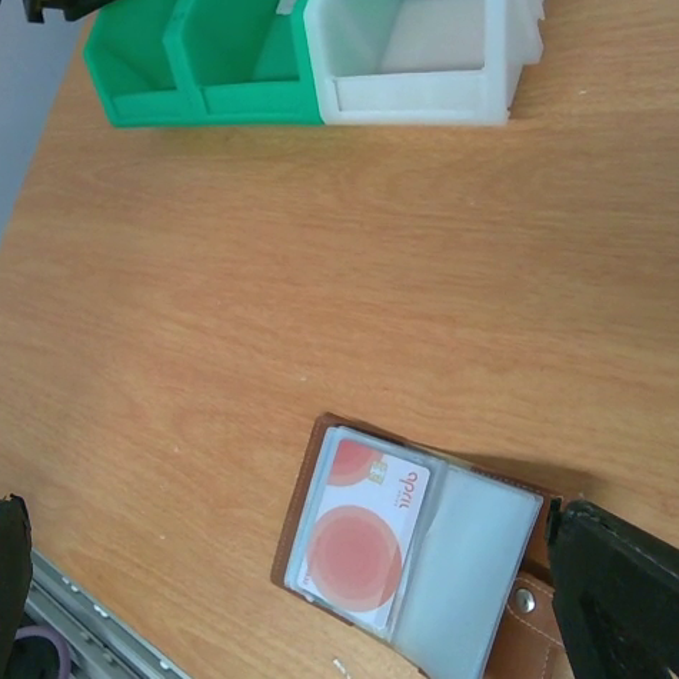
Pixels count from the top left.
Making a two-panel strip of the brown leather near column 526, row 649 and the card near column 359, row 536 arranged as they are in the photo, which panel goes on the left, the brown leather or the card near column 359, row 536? the card
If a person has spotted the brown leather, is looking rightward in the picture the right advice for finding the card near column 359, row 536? no
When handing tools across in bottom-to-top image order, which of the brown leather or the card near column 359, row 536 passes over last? the card
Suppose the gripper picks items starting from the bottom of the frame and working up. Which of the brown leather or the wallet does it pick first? the brown leather
